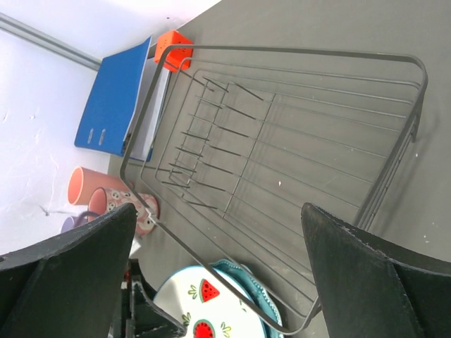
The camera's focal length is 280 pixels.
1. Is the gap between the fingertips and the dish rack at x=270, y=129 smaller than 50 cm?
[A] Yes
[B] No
[A]
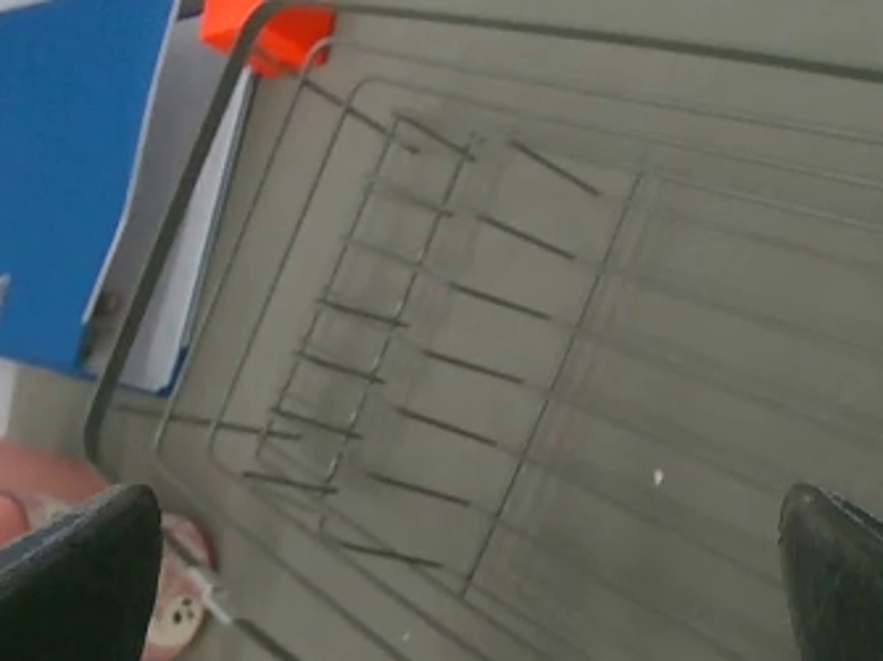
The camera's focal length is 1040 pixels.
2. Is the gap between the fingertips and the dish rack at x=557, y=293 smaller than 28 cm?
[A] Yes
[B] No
[B]
